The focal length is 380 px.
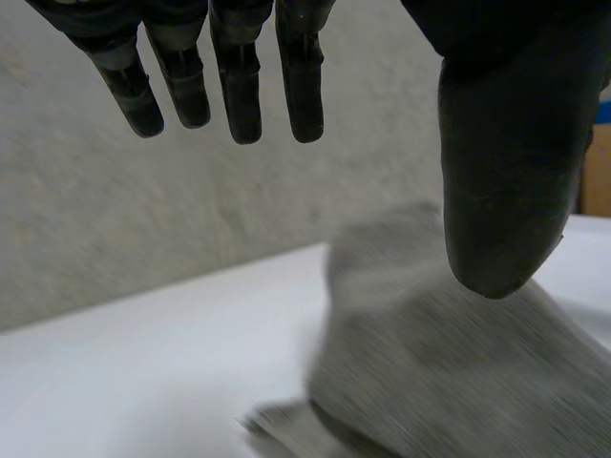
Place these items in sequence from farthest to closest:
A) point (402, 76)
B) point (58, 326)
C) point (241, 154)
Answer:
point (402, 76), point (241, 154), point (58, 326)

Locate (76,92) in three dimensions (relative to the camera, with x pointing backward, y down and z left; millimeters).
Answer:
(-595, -225, 368)

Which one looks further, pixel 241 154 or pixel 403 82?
pixel 403 82

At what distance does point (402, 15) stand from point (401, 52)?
81 mm

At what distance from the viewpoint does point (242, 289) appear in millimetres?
628

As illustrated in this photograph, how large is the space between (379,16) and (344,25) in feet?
0.316

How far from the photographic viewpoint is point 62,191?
1.989 feet

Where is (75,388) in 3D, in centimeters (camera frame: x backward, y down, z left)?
(-39.9, 16.9, 24.8)

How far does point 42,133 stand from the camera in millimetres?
583

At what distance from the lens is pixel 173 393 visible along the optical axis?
0.367m

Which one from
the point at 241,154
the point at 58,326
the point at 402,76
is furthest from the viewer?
the point at 402,76

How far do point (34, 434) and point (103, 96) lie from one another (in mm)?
500

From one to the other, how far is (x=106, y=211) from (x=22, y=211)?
0.118 meters

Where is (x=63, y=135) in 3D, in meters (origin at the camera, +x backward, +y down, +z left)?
(-0.596, -0.155, 0.390)

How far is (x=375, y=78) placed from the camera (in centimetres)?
83.9

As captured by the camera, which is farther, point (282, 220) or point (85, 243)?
point (282, 220)

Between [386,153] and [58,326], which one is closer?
[58,326]

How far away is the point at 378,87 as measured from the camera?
84.5 cm

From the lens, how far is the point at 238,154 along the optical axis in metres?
0.727

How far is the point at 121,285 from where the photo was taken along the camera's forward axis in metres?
0.667

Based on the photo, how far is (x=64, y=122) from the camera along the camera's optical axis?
0.594 metres

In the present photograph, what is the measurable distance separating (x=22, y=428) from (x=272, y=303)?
308mm

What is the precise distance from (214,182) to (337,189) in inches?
10.78
